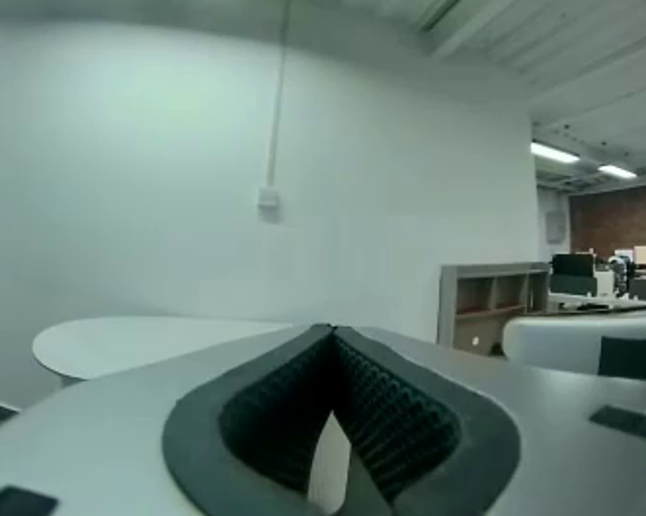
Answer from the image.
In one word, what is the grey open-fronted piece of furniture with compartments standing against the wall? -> Shelf
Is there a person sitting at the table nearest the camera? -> No, nobody is sitting at the nearest table.
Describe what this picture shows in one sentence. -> A gripper's dark textured fingers are held over a pale table in an office, with a white wall, a grey shelf unit and desks with monitors beyond.
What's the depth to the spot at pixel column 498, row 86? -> approximately 1.66 m
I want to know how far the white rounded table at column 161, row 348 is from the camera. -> approximately 0.91 m
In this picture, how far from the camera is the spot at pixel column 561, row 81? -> approximately 1.79 m
